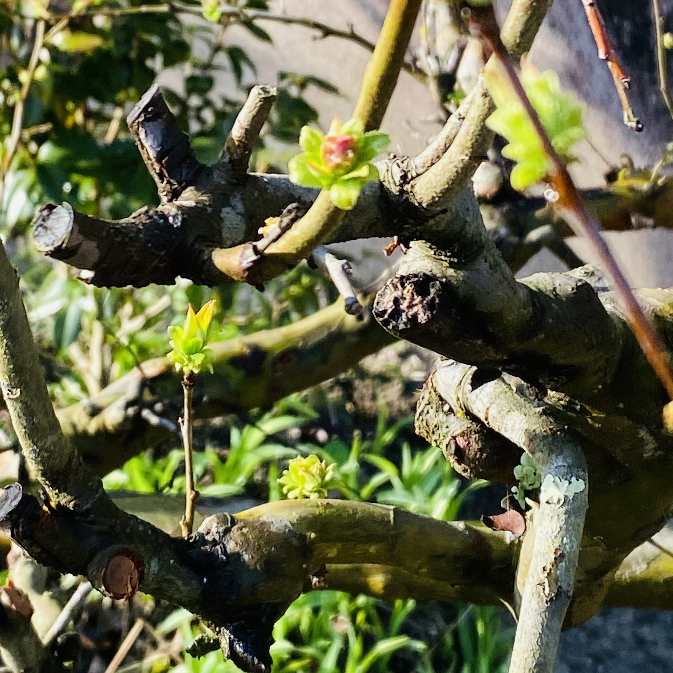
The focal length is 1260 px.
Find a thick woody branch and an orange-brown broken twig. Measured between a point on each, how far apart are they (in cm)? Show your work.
Thick woody branch: pixel (266, 213), depth: about 36.0 cm
Orange-brown broken twig: pixel (602, 36), depth: about 32.8 cm
Offset in the image plane: about 10.0 cm
Depth offset = 36.0 - 32.8 = 3.2 cm
Total distance = sqrt(offset in the image plane^2 + depth offset^2) = sqrt(10.0^2 + 3.2^2) = 10.5 cm
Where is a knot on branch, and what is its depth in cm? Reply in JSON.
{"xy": [249, 583], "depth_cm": 42.9}
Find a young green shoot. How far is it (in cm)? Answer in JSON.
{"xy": [191, 365], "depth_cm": 41.7}
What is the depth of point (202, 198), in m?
0.35
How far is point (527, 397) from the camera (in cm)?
40.4
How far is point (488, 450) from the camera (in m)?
0.41
